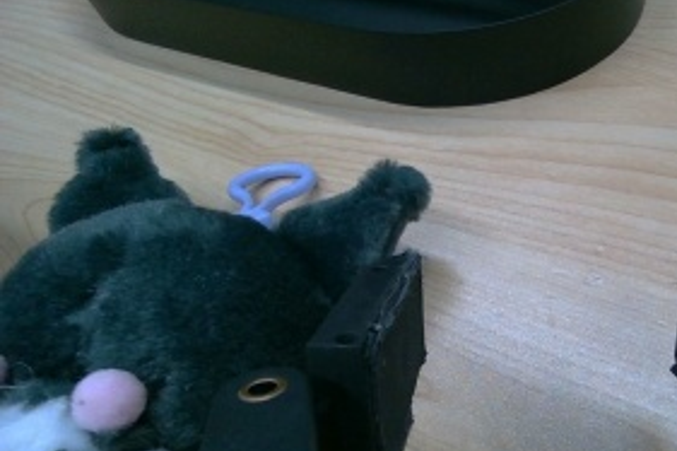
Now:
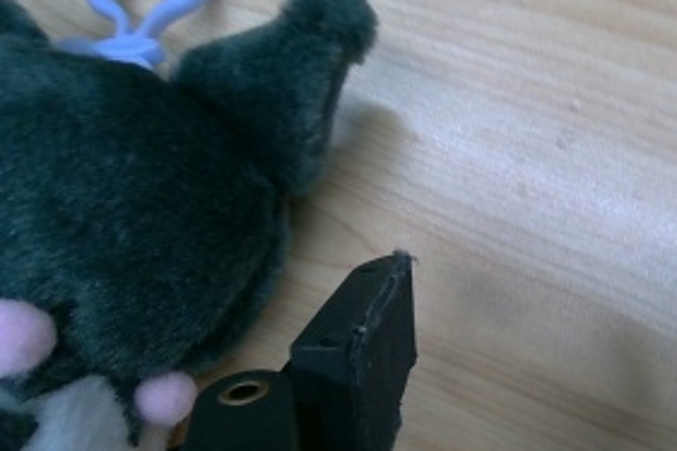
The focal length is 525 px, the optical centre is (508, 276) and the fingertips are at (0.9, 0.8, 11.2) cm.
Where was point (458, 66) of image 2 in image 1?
[500, 225]
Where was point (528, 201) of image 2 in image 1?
[557, 330]
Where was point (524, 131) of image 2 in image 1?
[553, 272]
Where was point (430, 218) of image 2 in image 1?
[468, 346]
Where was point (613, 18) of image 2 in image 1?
[631, 184]
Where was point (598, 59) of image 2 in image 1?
[618, 214]
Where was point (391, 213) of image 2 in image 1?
[436, 343]
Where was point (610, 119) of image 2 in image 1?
[631, 260]
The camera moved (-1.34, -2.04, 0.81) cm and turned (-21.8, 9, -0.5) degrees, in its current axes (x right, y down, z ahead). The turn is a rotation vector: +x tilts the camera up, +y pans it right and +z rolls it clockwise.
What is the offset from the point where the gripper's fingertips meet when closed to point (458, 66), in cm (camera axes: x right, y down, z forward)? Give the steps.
Match in image 1: (500, 225)
Lens distortion: small
Corrected for the turn = (500, 225) rotated by (21.8, -9, 0.5) degrees = (411, 1)
Disparity in y = 1 - 66 = -65 px
Pixels from centre = 1 - 276 = -275 px
Depth = (focal length * move down - pixels from centre * move ahead) / disparity = (525 * (-2.04) - (-275) * 0.81) / (-65) = (-1071 - (-222.75)) / (-65) = -848.25 / (-65) = 13.1 cm
Right of the camera = (x - centre x) * depth / focal length = (458 - 508) * 13.1 / 525 = -1.2 cm
Down from the camera = (y - centre y) * depth / focal length = (66 - 276) * 13.1 / 525 = -5.2 cm
From the fingertips = (right, down, depth) - fingertips = (-1.2, -5.2, 13.1) - (0.9, 0.8, 11.2) = (-2.1, -6.0, 1.9) cm
Between the fingers? no
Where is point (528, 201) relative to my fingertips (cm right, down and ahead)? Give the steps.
Match in image 1: (557, 330)
Lens distortion: small
Corrected for the turn = (557, 330) rotated by (21.8, -9, 0.5) degrees = (474, 126)
Disparity in y = 126 - 201 = -75 px
Pixels from centre = 126 - 276 = -150 px
Depth = (focal length * move down - pixels from centre * move ahead) / disparity = (525 * (-2.04) - (-150) * 0.81) / (-75) = (-1071 - (-121.5)) / (-75) = -949.5 / (-75) = 12.7 cm
Right of the camera = (x - centre x) * depth / focal length = (528 - 508) * 12.7 / 525 = 0.5 cm
Down from the camera = (y - centre y) * depth / focal length = (201 - 276) * 12.7 / 525 = -1.8 cm
From the fingertips = (right, down, depth) - fingertips = (0.5, -1.8, 12.7) - (0.9, 0.8, 11.2) = (-0.4, -2.6, 1.5) cm
Between the fingers? no
